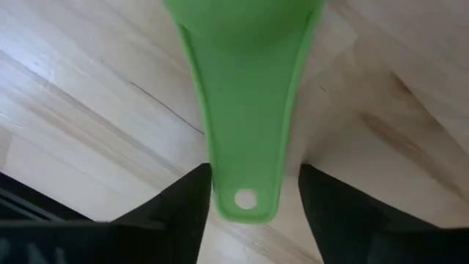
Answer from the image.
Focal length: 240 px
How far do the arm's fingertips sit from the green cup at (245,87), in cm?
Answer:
4 cm
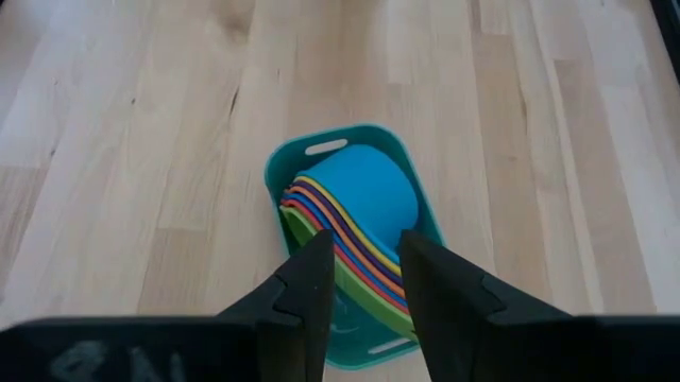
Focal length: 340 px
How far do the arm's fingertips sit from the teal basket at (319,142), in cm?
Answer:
16 cm
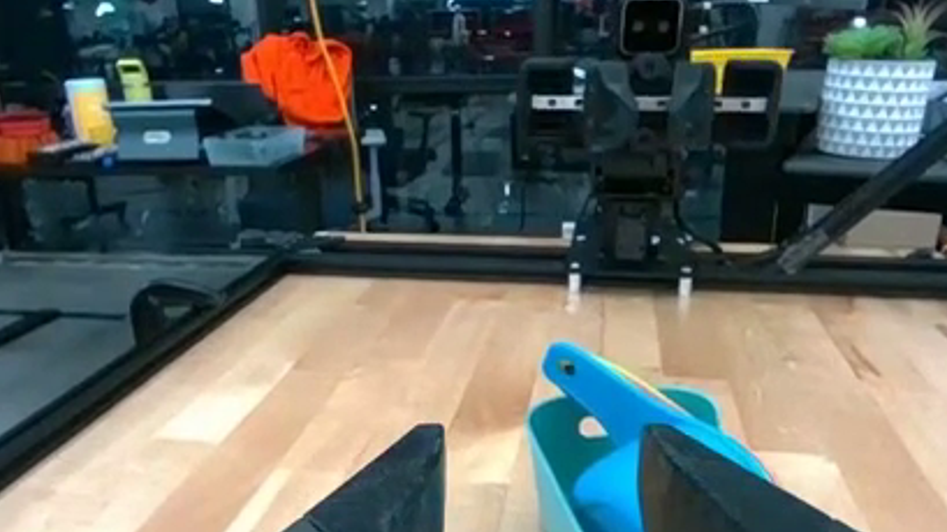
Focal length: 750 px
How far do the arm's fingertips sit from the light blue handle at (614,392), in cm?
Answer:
25 cm
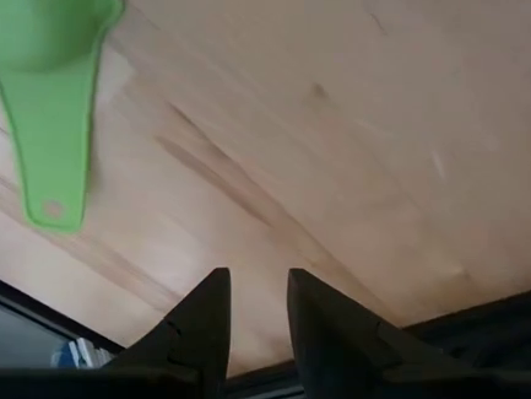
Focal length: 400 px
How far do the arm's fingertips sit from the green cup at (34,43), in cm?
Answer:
10 cm
